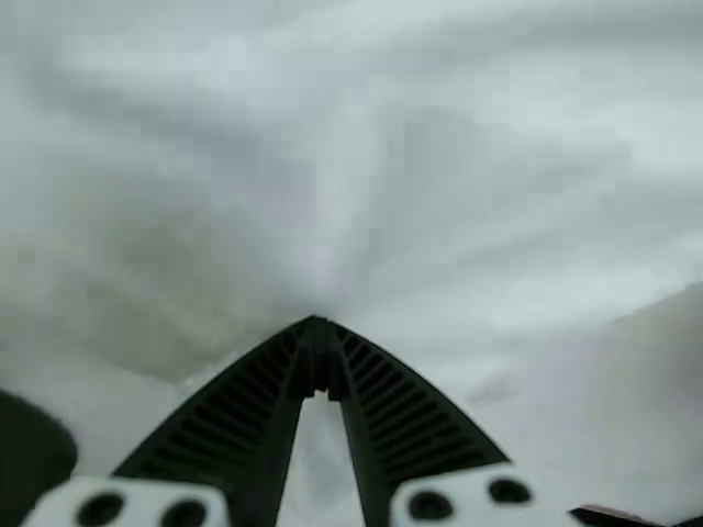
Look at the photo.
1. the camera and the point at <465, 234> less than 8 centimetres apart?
No
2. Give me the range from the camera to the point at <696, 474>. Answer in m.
The camera is 0.201 metres from the point at <696, 474>.
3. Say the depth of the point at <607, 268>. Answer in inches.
Close to 5.5 inches.
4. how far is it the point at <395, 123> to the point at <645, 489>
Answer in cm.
About 18.7 centimetres, straight-line.
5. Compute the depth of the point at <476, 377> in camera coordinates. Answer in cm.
Somewhere near 15.6 centimetres.
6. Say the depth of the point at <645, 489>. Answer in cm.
Around 20.2 centimetres.
